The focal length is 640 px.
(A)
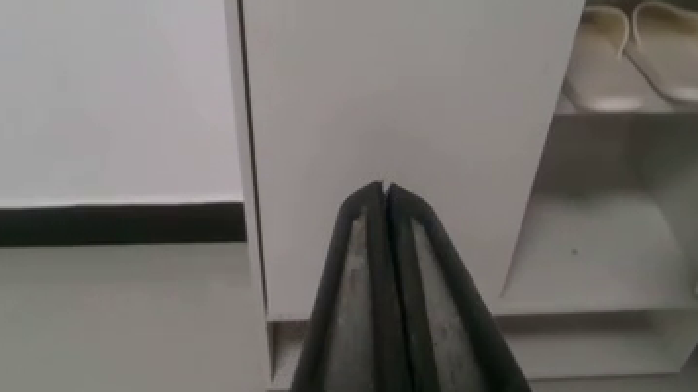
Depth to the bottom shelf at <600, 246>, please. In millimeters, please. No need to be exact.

The camera is 810mm from the bottom shelf at <600, 246>.

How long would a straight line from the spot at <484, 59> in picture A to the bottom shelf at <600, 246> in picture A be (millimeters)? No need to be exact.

I get 398mm.

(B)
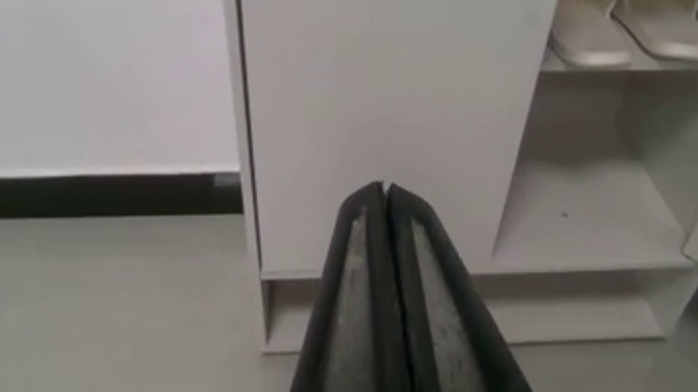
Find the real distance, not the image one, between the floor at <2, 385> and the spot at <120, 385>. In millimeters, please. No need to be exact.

It comes to 143mm.

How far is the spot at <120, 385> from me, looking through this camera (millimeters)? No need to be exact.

About 773mm.

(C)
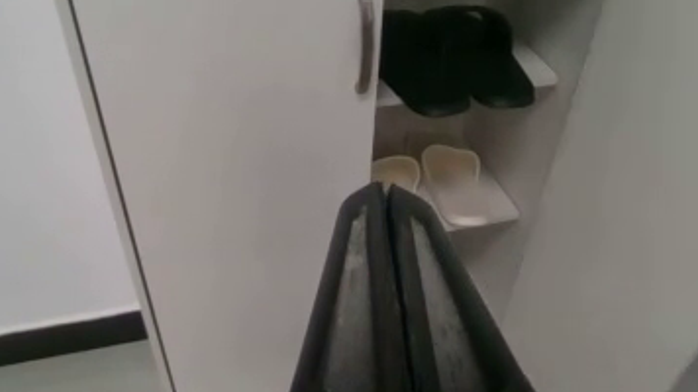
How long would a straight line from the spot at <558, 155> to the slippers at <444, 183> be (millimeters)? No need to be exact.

Just about 181mm.

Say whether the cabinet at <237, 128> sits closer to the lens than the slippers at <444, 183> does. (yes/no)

yes

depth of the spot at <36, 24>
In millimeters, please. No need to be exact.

It's 782mm away.

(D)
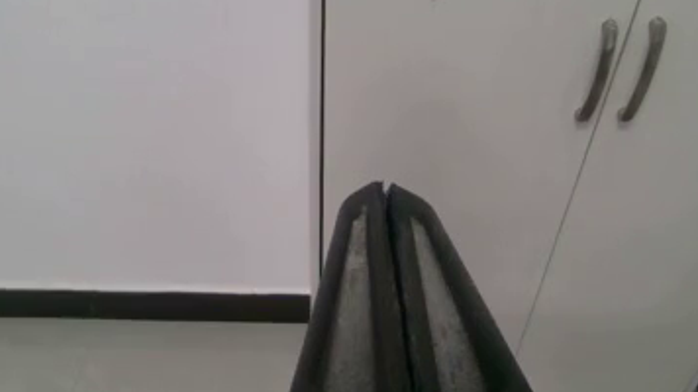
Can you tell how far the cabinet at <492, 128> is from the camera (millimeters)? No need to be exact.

Looks like 612mm.

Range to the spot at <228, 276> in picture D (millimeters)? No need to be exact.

About 1154mm.

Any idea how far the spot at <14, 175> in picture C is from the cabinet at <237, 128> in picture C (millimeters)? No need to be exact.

Estimated: 472mm.

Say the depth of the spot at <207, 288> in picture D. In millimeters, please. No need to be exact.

Its depth is about 1175mm.

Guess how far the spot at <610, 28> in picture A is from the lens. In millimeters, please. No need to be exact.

Roughly 696mm from the viewpoint.

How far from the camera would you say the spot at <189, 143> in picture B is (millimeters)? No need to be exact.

It's 934mm away.

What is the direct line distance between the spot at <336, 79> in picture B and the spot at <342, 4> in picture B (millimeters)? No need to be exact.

Just about 65mm.

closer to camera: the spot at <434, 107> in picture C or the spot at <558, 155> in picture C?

the spot at <434, 107> in picture C

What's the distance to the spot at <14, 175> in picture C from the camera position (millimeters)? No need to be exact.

Close to 897mm.

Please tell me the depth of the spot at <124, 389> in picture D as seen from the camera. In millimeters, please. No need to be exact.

Depth: 1100mm.

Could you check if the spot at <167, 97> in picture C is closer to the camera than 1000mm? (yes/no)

yes

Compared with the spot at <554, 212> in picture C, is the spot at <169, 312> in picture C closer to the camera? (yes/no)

yes

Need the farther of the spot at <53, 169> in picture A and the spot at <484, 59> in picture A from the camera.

The spot at <53, 169> in picture A is the more distant one.

